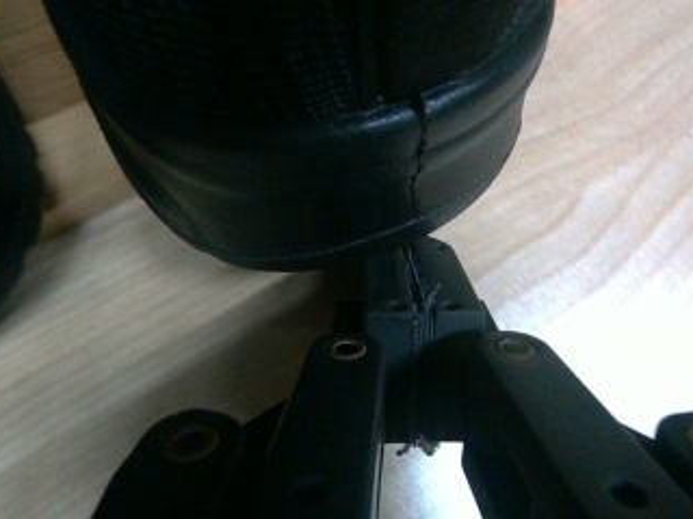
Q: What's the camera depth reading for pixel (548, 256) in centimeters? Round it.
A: 12 centimeters.
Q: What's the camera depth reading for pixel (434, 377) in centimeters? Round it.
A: 8 centimeters.
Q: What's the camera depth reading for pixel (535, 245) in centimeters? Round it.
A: 12 centimeters.
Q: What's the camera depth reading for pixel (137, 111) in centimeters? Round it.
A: 6 centimeters.
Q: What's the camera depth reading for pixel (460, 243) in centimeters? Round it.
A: 12 centimeters.
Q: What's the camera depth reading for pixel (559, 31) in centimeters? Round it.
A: 13 centimeters.
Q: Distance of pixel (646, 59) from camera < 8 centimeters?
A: No.
